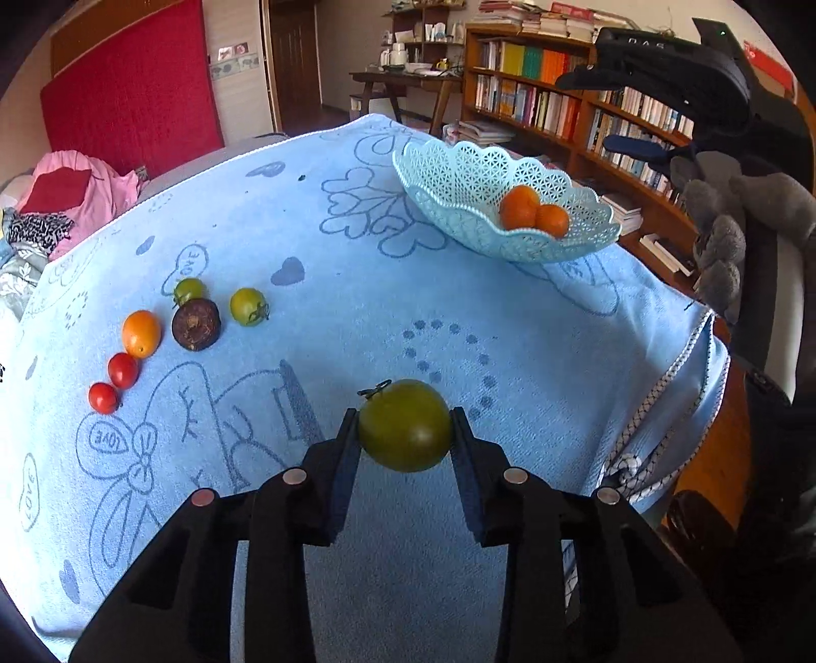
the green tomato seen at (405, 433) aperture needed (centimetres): 3
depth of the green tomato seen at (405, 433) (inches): 4
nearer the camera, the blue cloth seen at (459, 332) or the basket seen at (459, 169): blue cloth
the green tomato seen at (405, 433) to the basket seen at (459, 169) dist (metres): 0.31
